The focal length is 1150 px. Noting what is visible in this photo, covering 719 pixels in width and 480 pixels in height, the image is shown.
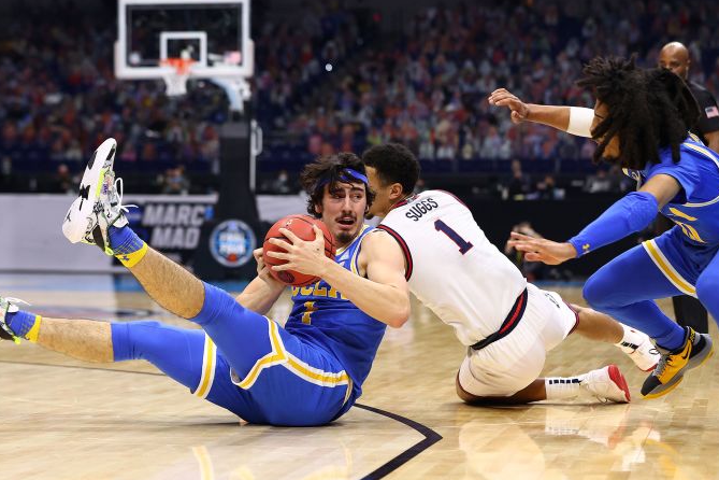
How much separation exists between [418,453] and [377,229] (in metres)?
1.01

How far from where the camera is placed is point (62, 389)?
6.20 metres

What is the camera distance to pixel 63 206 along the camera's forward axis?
1729 cm

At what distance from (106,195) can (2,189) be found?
1507 cm

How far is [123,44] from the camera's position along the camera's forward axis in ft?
54.3

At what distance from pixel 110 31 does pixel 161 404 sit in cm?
1983

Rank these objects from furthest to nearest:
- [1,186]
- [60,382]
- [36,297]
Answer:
[1,186], [36,297], [60,382]

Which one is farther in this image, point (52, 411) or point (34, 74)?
point (34, 74)

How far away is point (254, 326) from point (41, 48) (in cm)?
2106

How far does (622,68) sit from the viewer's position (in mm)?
4949

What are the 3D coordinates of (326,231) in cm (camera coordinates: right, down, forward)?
(-13, -3, 463)

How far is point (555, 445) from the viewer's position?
4.53m

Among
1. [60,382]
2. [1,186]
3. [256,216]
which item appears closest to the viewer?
[60,382]

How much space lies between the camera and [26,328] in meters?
4.60

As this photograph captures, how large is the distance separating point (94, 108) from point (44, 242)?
18.9ft

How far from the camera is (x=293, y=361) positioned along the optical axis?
4569 millimetres

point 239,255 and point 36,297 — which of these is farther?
point 239,255

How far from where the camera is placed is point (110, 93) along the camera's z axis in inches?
896

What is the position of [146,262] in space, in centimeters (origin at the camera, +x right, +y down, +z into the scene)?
(-81, 8, 439)

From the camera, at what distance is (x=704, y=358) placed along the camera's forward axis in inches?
221

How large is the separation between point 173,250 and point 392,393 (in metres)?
11.0

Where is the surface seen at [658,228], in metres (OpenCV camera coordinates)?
(2.10, -0.08, 8.05)

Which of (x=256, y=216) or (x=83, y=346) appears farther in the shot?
(x=256, y=216)
